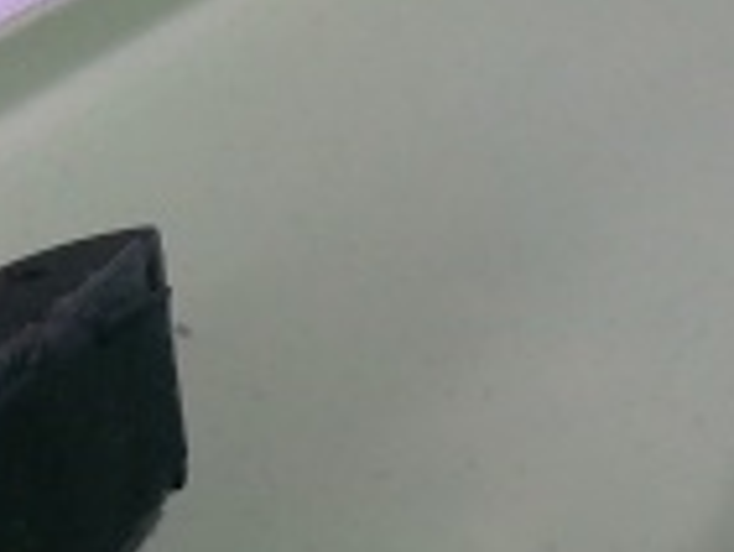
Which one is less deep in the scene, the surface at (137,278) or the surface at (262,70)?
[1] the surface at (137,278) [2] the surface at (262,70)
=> 1
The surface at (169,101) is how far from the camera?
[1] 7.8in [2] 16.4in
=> 1
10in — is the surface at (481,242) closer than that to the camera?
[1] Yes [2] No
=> 1
